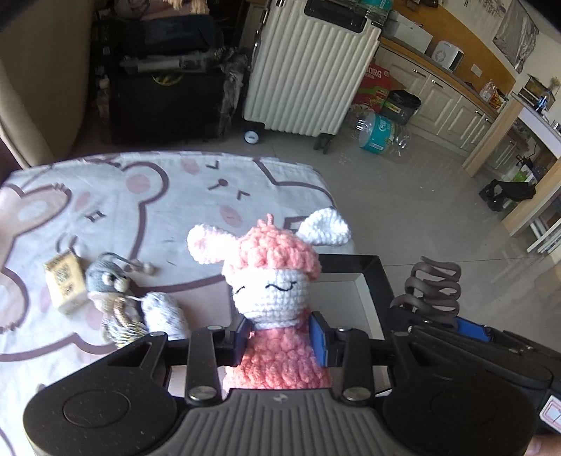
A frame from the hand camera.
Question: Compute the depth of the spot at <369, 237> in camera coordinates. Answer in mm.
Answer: 726mm.

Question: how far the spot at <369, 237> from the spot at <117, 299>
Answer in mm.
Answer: 655mm.

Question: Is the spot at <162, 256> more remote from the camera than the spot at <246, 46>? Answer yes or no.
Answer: No.

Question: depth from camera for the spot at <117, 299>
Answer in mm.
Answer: 251mm.

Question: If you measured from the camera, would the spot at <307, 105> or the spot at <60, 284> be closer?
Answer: The spot at <60, 284>.

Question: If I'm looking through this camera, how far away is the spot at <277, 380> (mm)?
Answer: 115mm.

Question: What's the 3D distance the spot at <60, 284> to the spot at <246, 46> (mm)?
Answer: 1171mm.

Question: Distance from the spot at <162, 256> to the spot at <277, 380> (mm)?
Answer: 273mm.

